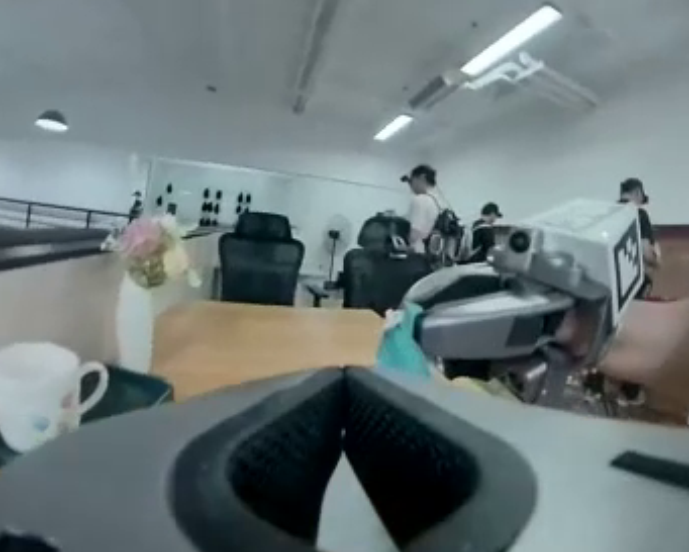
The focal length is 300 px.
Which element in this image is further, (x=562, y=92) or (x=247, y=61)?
(x=247, y=61)

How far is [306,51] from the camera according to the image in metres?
3.153

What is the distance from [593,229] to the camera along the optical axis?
0.175 metres

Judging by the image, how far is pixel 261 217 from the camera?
1747 mm

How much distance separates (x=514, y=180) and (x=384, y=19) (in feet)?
8.750

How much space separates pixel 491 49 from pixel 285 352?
2864 millimetres

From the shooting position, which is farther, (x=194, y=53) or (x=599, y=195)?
(x=194, y=53)

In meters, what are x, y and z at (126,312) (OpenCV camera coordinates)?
(-0.407, 0.083, 0.504)

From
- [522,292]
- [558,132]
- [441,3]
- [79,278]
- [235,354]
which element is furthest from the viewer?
[558,132]

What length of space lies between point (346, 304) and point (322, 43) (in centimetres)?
320.1

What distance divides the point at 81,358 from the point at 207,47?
4.560m

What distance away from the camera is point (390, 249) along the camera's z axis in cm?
152.9

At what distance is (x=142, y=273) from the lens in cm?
49.1

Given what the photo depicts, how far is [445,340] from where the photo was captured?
16.3 cm

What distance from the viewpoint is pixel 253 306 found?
1182mm

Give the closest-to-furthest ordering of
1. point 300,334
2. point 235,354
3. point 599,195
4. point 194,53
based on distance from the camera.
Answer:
point 235,354
point 300,334
point 599,195
point 194,53

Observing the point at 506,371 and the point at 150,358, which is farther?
the point at 150,358

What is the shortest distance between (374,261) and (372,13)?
280.8 cm

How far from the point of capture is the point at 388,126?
13.718 feet

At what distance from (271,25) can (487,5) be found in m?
2.470

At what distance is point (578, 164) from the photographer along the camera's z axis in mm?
2745

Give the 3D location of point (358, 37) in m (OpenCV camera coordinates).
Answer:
(0.182, -2.782, 2.867)

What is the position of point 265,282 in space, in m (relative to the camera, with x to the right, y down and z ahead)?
(-0.462, 0.043, 1.763)
